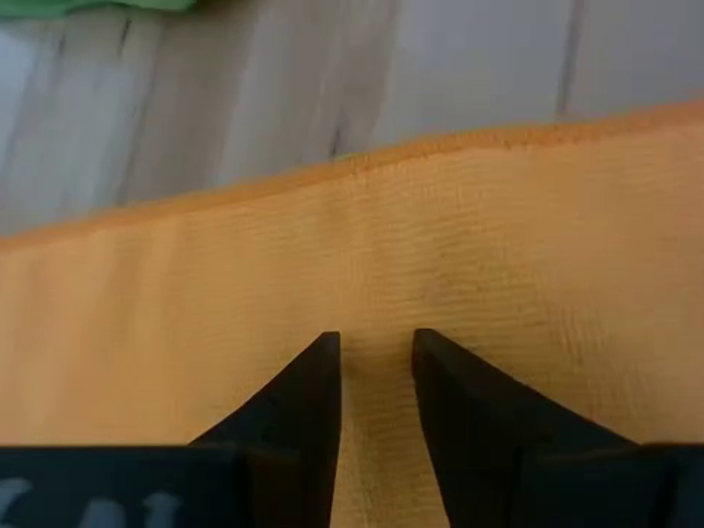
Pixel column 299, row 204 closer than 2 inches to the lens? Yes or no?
no
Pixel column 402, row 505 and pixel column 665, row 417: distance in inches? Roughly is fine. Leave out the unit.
2
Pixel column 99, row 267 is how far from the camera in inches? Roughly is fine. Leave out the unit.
5
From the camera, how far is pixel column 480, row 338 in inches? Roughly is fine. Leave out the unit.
4
